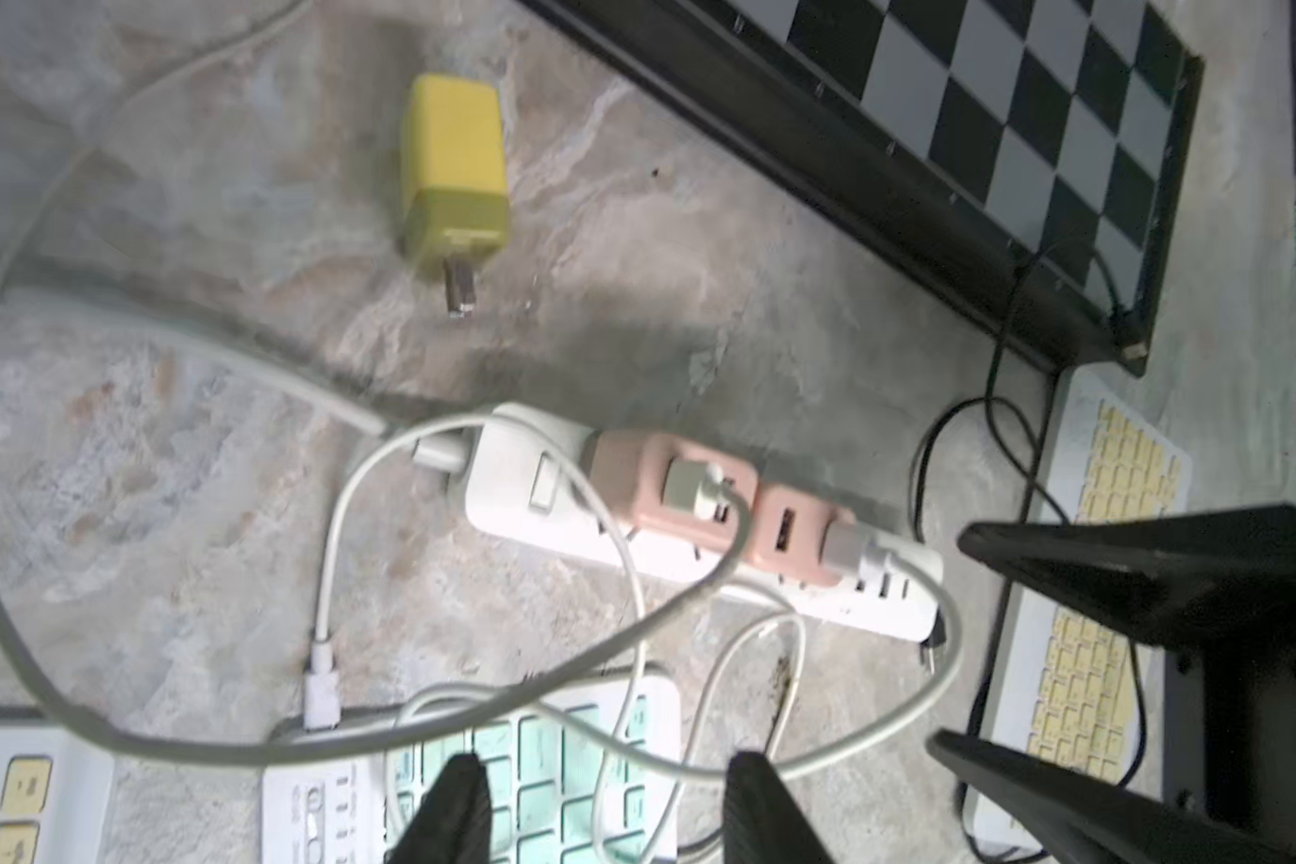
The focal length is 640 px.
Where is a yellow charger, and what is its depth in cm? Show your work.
Position in the image: (454, 159)
Edges: (403, 197), (507, 192)
Size in pixels = √((507 - 403)² + (197 - 192)²) = 104 px
Actual size ≈ 3.1 cm
Distance from the camera = focal length × actual size / size in pixels = 640 × 3.1 / 104 = 19.1 cm
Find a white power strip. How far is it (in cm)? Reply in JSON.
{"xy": [516, 493], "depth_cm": 21.6}
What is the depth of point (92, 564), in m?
0.180
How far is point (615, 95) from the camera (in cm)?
24.8
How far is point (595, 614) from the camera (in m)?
0.244
